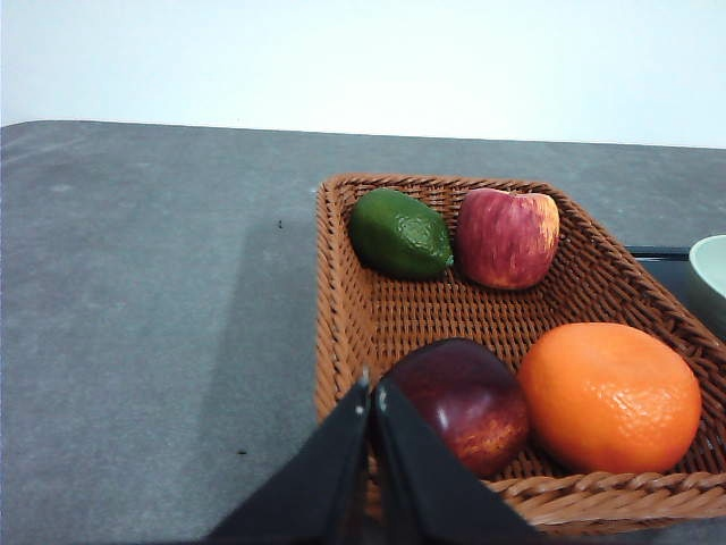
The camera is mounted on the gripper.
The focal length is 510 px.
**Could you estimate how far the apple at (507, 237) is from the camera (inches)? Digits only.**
13.3

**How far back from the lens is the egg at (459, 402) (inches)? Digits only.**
7.9

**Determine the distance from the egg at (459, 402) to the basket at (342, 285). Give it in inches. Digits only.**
3.9

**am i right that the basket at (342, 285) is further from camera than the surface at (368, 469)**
yes

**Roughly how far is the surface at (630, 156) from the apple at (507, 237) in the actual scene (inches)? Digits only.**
19.7

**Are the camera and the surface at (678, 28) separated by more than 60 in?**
no

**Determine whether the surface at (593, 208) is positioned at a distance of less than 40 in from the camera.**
yes

